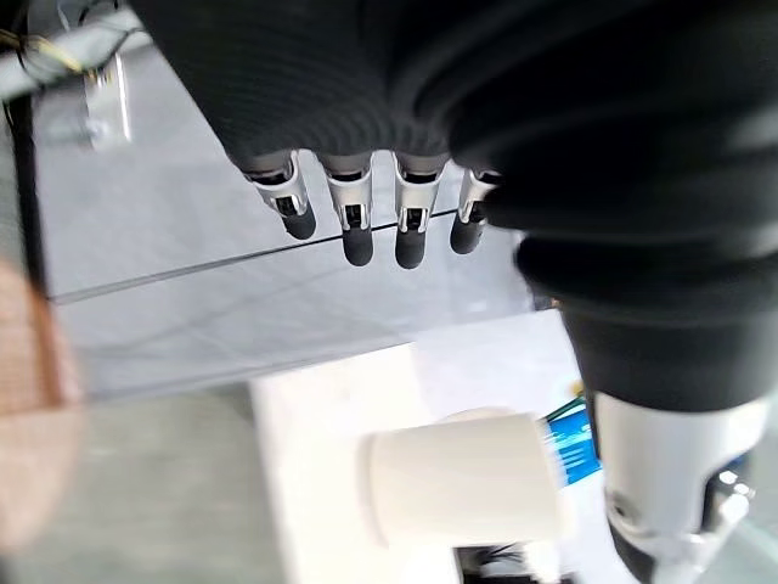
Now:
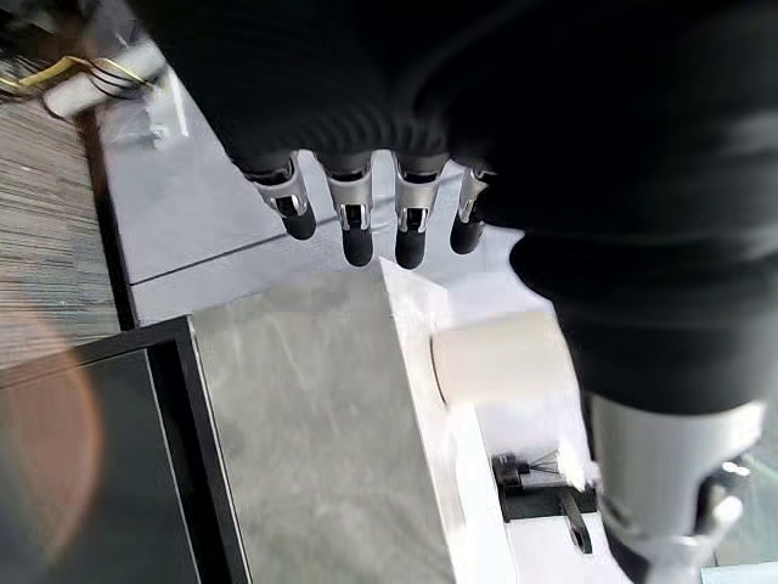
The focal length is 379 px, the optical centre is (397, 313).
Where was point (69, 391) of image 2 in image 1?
out of view
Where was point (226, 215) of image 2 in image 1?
[170, 230]
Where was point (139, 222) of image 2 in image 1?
[68, 228]
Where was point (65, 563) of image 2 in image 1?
out of view
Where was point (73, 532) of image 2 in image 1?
out of view
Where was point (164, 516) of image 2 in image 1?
out of view
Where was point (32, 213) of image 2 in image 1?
out of view
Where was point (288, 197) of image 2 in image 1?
on the gripper
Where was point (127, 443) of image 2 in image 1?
out of view
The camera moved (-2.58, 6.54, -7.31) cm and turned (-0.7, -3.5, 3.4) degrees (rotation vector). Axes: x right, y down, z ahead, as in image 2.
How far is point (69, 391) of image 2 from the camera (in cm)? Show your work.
In image 1: out of view, so can't triangulate
Depth by eye ≈ 34.5 cm
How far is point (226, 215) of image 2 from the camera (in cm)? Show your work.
In image 1: (170, 230)
Lens distortion: small
Without the rotation = (170, 230) rotated by (0.7, 3.5, -3.4) degrees = (195, 241)
Shift in x = 195 - 226 = -31 px
Pixels from centre = 195 - 397 = -202 px
Depth = (focal length × move right - pixels from centre × move ahead) / shift = (379 × (-2.58) - (-202) × (-7.31)) / (-31) = (-977.82 - 1476.62) / (-31) = -2454.44 / (-31) = 79.2 cm
